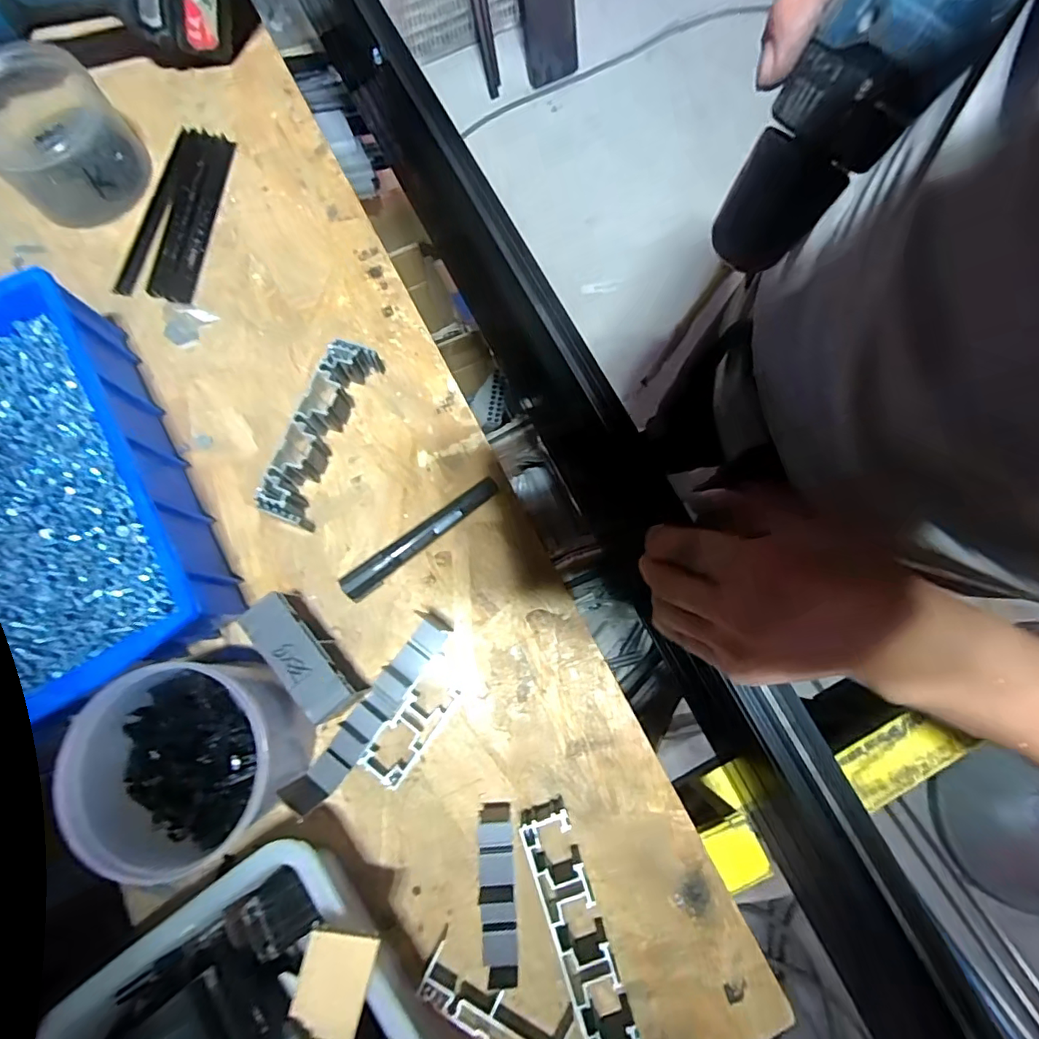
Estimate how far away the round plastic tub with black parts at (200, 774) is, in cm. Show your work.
Edge pixels: (54, 768), (307, 768)
Physical size across the line of sight ~ 16.2 cm
Apparent size = 307 - 54 = 253 px
Focal length ~ 530 px
Distance from the camera = focal length * physical size / apparent size = 530 * 16.2 / 253 = 33.9 cm
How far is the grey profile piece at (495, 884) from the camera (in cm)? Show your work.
Edge pixels: (493, 803), (501, 990)
Physical size across the line of sight ~ 12.4 cm
Apparent size = sqrt((501 - 493)**2 + (990 - 803)**2) = 187 px
Distance from the camera = focal length * physical size / apparent size = 530 * 12.4 / 187 = 35.1 cm
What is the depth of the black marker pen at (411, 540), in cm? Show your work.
Edge pixels: (344, 594), (495, 481)
Physical size across the line of sight ~ 14.5 cm
Apparent size = sqrt((495 - 344)**2 + (594 - 481)**2) = 189 px
Distance from the camera = focal length * physical size / apparent size = 530 * 14.5 / 189 = 40.7 cm
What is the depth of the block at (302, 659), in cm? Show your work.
Edge pixels: (259, 599), (345, 710)
Physical size across the line of sight ~ 9.8 cm
Apparent size = sqrt((345 - 259)**2 + (710 - 599)**2) = 140 px
Distance from the camera = focal length * physical size / apparent size = 530 * 9.8 / 140 = 37.1 cm
